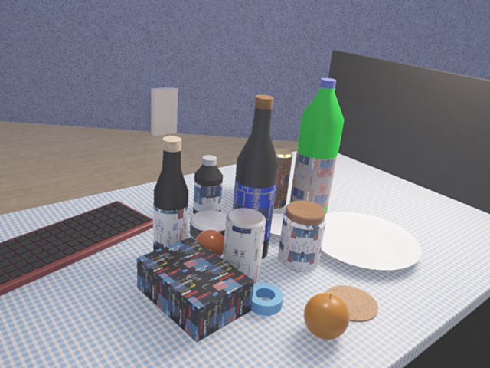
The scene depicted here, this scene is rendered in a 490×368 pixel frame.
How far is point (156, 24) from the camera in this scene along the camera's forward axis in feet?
12.163

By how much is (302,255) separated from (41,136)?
3.469 meters

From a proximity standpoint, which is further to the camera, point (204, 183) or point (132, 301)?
point (204, 183)

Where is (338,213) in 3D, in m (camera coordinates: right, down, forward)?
(0.210, 0.066, 0.991)

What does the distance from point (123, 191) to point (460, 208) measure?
2.768 ft

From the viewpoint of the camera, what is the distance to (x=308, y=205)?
2.650ft

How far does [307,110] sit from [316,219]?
257 millimetres

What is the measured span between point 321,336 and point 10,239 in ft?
1.875

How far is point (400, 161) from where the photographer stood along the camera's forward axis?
1274 millimetres

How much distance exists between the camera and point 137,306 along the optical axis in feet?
2.243

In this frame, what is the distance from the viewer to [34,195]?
2.718 metres

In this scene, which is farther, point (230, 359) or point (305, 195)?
point (305, 195)

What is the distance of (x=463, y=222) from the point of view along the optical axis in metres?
1.051

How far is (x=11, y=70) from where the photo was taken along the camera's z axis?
381.2 cm

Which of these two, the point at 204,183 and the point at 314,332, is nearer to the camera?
the point at 314,332

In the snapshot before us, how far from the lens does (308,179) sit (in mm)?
935

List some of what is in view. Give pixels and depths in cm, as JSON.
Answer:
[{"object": "jar", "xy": [302, 235], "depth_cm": 77.0}, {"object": "bottle", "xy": [318, 147], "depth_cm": 90.4}]

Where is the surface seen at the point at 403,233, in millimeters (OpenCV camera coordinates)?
(338, 105, 936)
